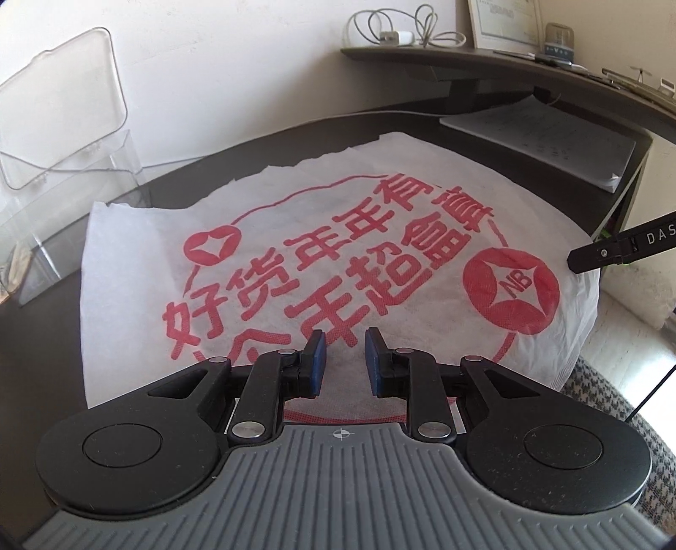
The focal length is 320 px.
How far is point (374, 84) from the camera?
1.858 ft

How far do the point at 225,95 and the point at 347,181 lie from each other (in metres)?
0.293

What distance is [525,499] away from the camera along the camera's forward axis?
0.038 metres

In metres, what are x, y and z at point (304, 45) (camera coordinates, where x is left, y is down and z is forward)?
(0.077, -0.384, 0.451)

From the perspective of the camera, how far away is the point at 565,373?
5.77 inches

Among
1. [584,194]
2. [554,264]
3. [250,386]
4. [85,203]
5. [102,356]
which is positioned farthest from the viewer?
[85,203]

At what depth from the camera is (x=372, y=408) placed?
0.143m

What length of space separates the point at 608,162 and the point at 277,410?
1.770 feet

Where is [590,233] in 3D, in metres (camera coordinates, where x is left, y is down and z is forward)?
(-0.228, -0.033, 0.240)

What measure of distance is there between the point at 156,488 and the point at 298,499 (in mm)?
26

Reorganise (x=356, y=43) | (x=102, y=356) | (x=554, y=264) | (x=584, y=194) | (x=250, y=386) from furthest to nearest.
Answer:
(x=356, y=43)
(x=584, y=194)
(x=554, y=264)
(x=102, y=356)
(x=250, y=386)

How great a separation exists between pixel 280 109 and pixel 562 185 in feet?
1.483

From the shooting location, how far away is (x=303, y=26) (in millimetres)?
430

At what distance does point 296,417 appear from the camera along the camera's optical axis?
0.142m

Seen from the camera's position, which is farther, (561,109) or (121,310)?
(561,109)

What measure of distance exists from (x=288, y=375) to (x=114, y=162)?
48.6 cm

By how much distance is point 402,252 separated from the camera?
233 mm

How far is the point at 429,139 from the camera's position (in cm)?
42.5

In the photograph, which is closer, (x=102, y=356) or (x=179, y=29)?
(x=102, y=356)

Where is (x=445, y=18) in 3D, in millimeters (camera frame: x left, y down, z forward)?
(-224, -582, 554)

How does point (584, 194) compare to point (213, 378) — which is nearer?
point (213, 378)

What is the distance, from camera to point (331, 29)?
0.457 meters

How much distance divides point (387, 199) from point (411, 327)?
0.473 ft
